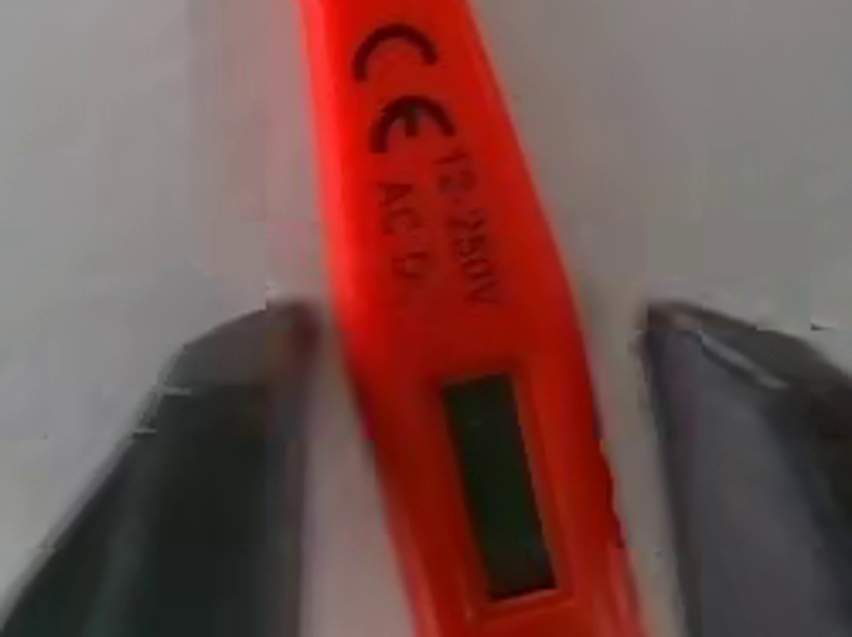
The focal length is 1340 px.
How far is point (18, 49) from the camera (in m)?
0.098
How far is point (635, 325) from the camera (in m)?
0.103
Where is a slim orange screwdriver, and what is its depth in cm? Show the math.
Position in the image: (444, 311)
Edge pixels: (324, 257), (539, 202)
Span in pixels = √((539 - 324)² + (257 - 202)²) = 222 px
Physical span ≈ 1.7 cm
Distance from the camera = focal length × physical span / span in pixels = 1340 × 1.7 / 222 = 10.3 cm
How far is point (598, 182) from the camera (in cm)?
10.1
